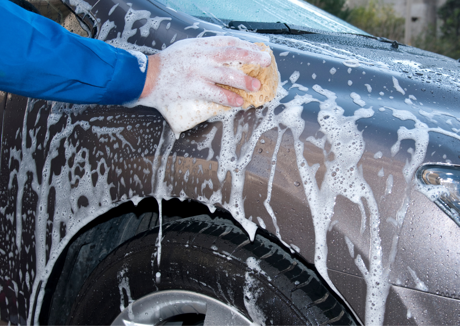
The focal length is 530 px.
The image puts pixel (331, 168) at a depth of 80.6 centimetres.
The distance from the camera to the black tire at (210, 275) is 90.2 centimetres.
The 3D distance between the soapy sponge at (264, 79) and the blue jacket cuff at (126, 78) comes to 24.6 centimetres.
